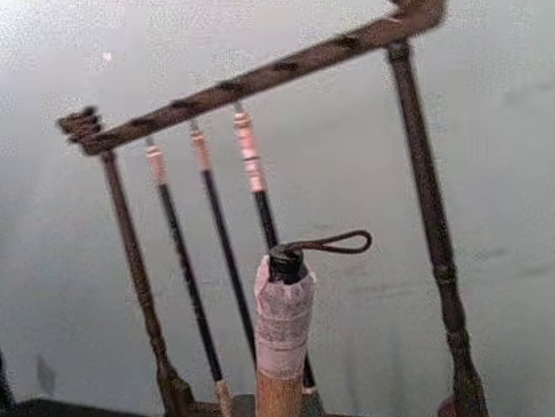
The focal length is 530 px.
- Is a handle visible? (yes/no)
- Yes
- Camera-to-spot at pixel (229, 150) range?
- 51.0 cm
